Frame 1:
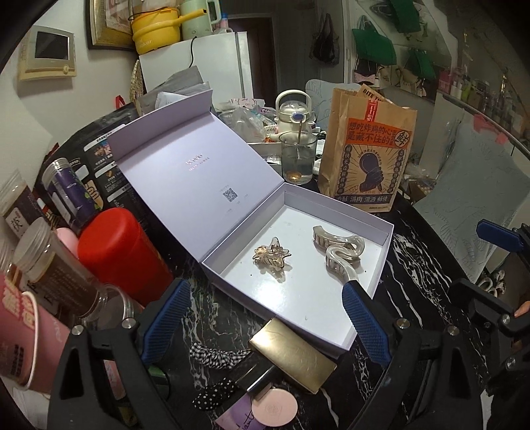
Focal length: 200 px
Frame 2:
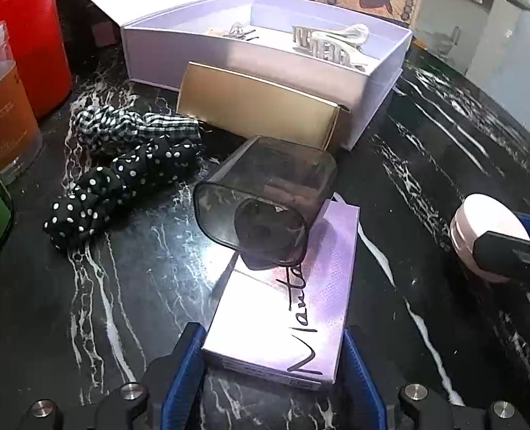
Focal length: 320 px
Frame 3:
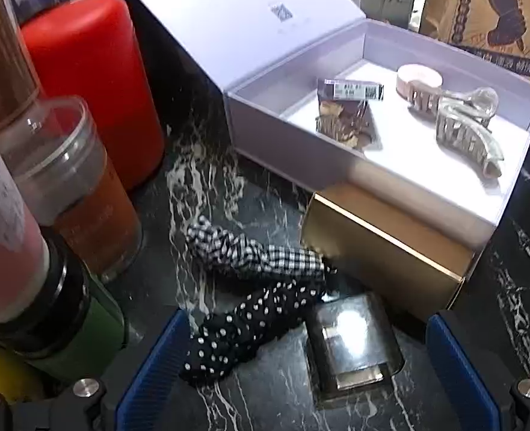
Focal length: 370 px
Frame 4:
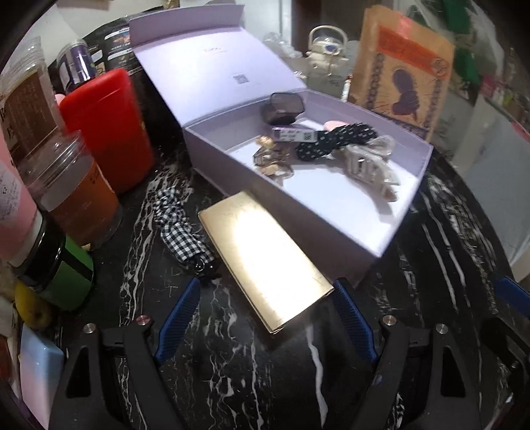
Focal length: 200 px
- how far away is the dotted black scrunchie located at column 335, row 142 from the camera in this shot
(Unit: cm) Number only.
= 21.0
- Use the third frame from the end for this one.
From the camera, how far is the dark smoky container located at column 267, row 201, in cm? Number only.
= 10.1
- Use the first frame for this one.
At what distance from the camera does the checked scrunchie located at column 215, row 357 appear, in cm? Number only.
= 20.2
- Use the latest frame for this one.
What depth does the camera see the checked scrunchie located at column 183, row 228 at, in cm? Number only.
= 15.4
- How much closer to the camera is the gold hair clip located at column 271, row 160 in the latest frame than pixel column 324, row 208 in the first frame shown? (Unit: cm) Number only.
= 15.8
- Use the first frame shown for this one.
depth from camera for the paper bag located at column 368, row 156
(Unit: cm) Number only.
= 30.5
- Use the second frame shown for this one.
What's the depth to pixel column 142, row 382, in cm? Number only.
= 7.8
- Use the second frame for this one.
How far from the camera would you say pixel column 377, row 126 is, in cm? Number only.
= 24.1
